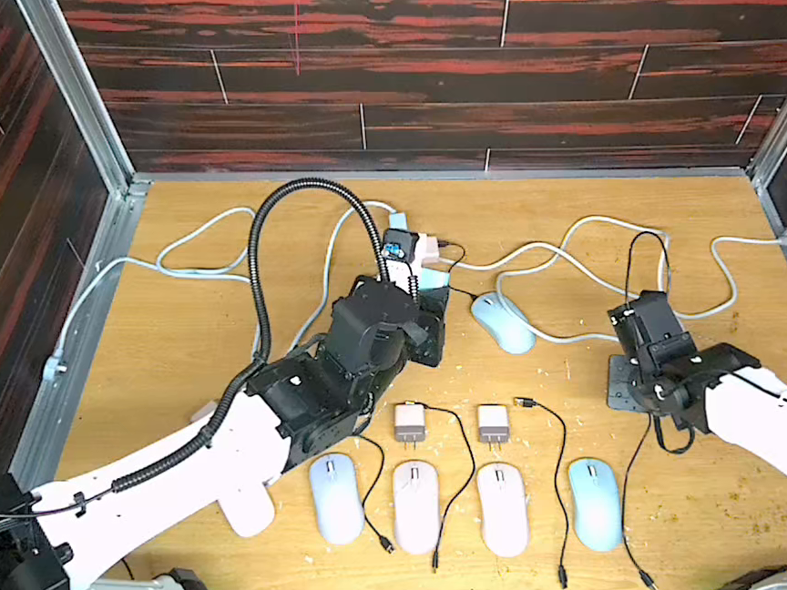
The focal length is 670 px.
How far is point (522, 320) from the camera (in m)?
0.99
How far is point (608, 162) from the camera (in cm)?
124.4
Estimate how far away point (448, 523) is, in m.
0.84
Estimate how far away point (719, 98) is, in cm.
113.3
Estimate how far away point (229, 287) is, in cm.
108.7
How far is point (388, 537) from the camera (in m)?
0.83
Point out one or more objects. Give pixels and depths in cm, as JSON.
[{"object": "grey blue mouse", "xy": [597, 515], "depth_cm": 83.4}, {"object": "pink mouse", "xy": [502, 497], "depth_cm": 84.3}, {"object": "white mouse", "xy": [334, 477], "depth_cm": 84.8}, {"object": "white wireless mouse", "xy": [249, 509], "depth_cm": 84.3}]
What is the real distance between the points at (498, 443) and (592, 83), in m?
0.59
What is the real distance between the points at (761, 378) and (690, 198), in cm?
65.8
